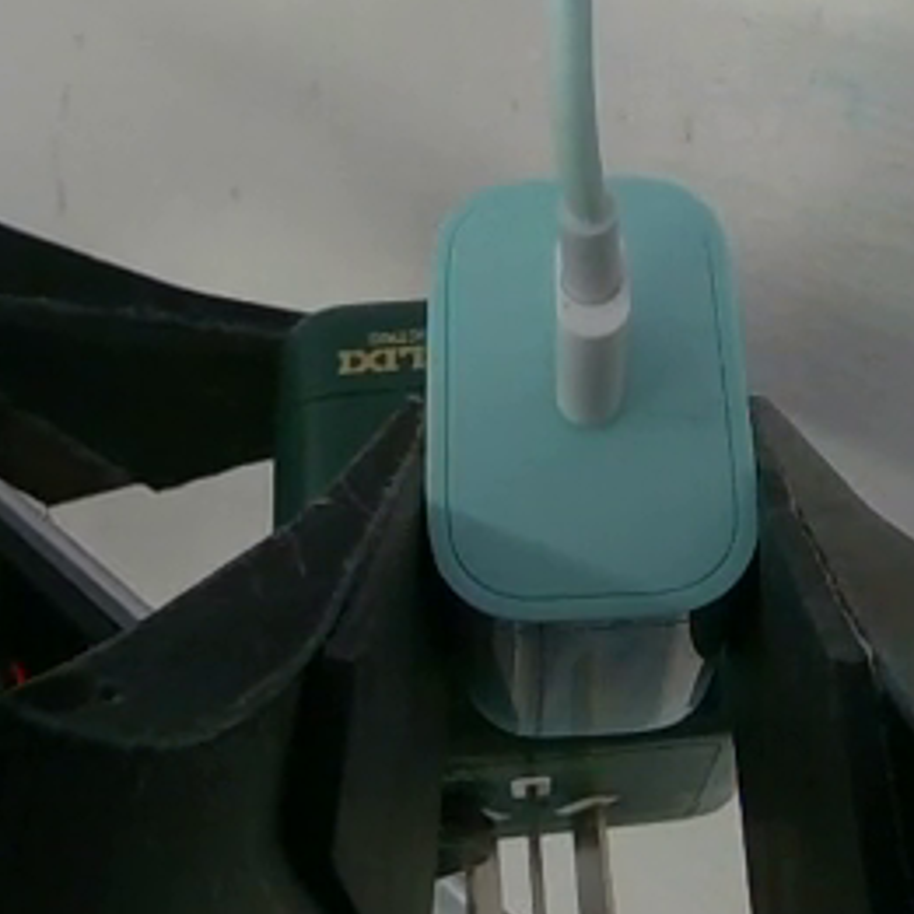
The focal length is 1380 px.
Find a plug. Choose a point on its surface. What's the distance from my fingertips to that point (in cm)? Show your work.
Where the fingertips would meet: at (593, 429), depth ≈ 14.9 cm
Plug: at (590, 541), depth ≈ 11.4 cm
Forward = object depth - fingertip depth = 11.4 - 14.9 = -3.5 cm
Right of the fingertips ≈ 0.0 cm
Down from the fingertips ≈ 0.5 cm
Distance = √(forward² + right² + down²) = √((-3.5)² + 0.0² + 0.5²) = 3.5 cm
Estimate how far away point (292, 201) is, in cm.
38.1
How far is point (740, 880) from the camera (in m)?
0.306
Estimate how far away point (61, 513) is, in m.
0.481
